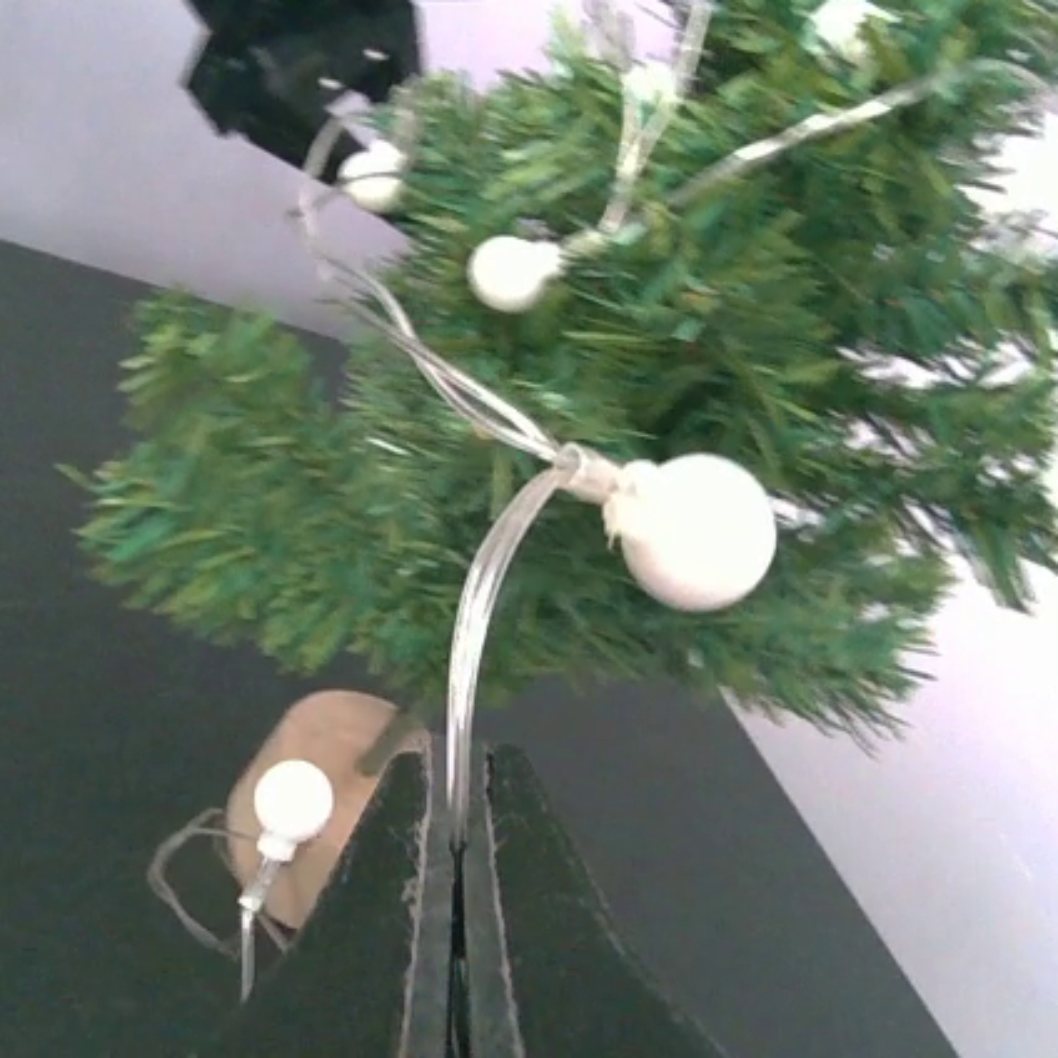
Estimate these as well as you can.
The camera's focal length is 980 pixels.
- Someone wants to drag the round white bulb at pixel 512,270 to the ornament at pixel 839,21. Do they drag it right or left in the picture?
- right
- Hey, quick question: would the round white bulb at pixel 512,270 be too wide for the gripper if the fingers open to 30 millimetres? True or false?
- false
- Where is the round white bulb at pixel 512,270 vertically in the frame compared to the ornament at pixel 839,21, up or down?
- down
